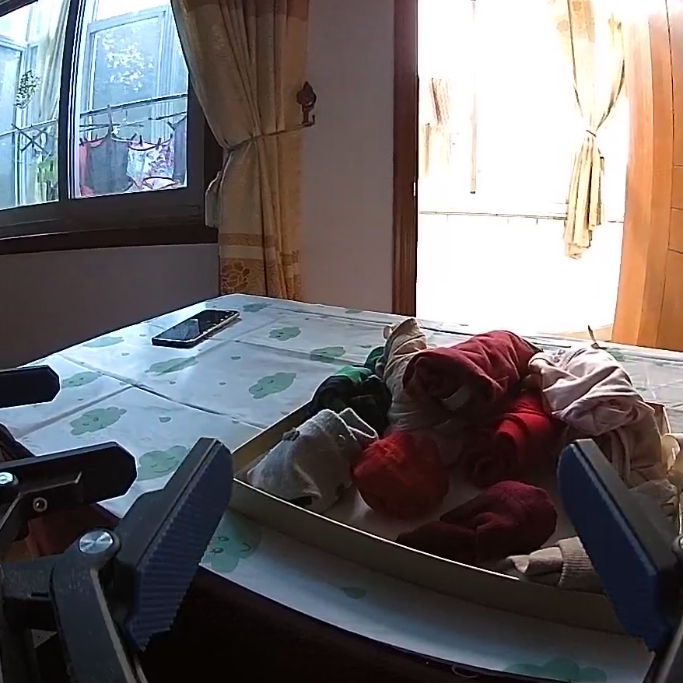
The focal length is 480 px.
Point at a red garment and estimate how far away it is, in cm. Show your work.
Pixel: (467, 376)
Opposite edges: (429, 348), (511, 389)
Span in the image = √((511 − 429)² + (389 − 348)²) = 92 px
Actual span ≈ 7.1 cm
Depth = focal length × actual span / span in the image = 480 × 7.1 / 92 = 37.0 cm
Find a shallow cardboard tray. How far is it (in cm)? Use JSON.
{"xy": [485, 587], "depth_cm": 22.2}
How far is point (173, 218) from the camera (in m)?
1.41
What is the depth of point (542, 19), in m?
2.64
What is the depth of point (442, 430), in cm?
36.2
